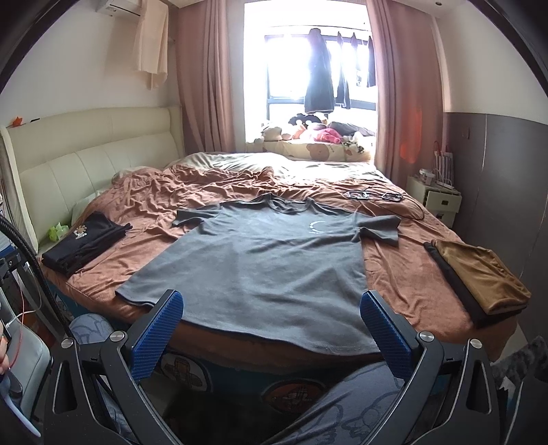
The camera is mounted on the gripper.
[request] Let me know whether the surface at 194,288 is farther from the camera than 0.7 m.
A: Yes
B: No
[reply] B
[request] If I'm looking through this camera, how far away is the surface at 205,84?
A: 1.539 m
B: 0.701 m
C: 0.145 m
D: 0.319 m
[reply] A
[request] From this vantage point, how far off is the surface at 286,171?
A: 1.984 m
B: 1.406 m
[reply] B
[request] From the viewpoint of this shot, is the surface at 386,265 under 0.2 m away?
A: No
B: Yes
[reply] A
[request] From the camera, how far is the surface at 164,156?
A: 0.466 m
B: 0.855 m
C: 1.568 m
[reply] C
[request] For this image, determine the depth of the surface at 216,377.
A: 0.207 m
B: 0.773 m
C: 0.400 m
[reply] C
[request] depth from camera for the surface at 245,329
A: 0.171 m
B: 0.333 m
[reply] B
